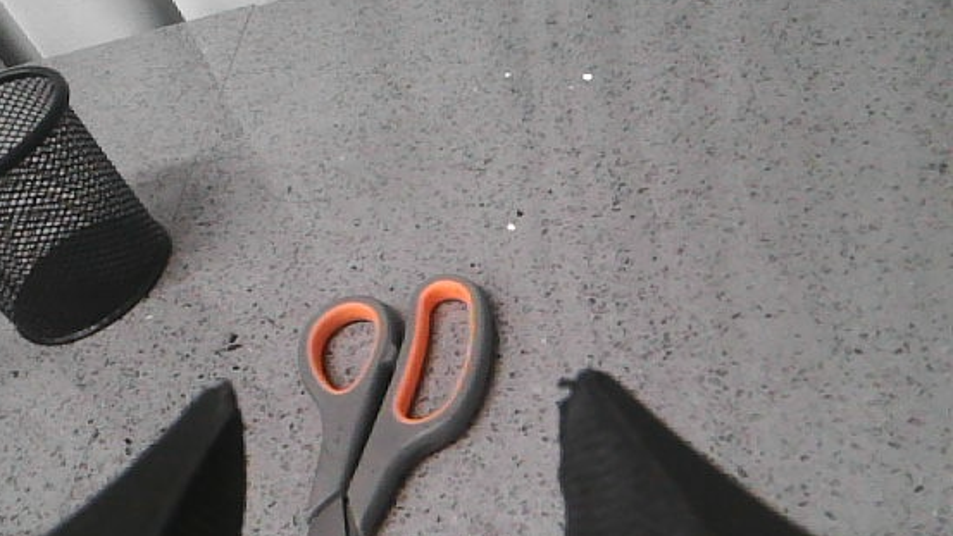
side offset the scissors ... Left 9 mm.
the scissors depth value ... 287 mm.
